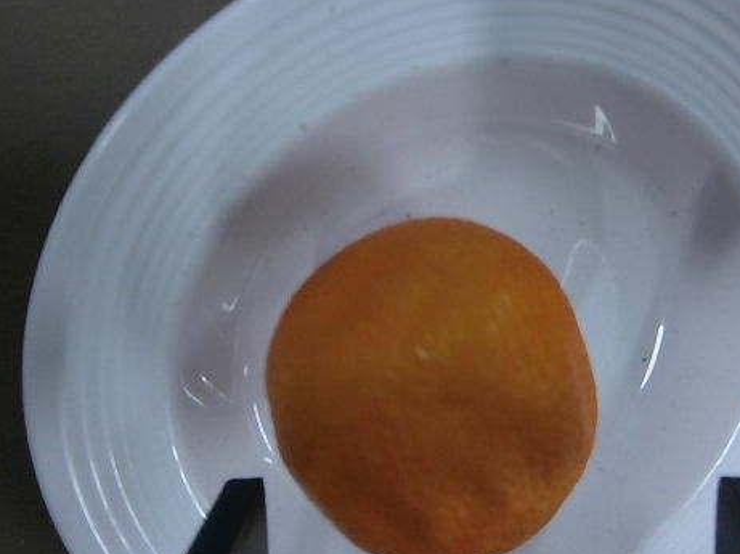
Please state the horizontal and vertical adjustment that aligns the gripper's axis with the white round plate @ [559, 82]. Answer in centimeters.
right 2.0 cm, up 9.1 cm
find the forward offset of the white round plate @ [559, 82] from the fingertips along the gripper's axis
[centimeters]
2.9 cm
